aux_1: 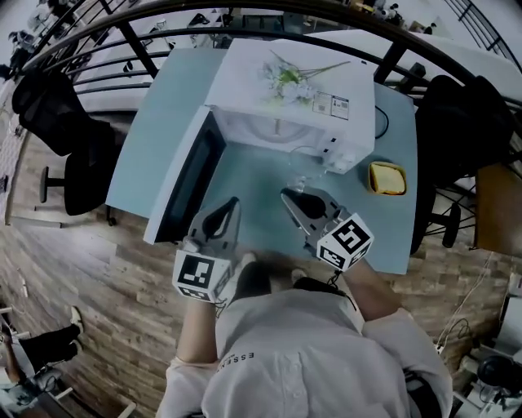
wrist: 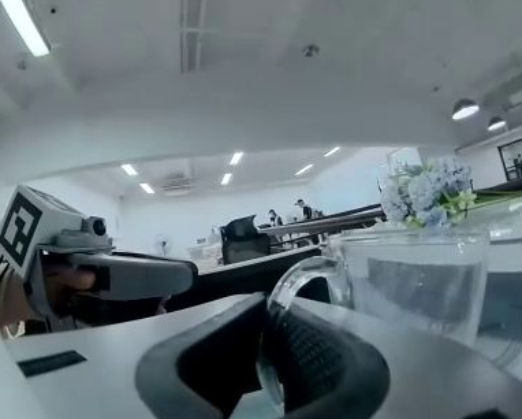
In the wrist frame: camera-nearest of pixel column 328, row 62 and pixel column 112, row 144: pixel column 112, row 144
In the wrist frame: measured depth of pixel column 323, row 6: 1.76 m
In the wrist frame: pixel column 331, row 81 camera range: 2.97 m
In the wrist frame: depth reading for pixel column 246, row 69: 2.66 m
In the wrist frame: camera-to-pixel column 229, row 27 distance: 2.03 m
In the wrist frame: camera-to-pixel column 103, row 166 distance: 2.29 m
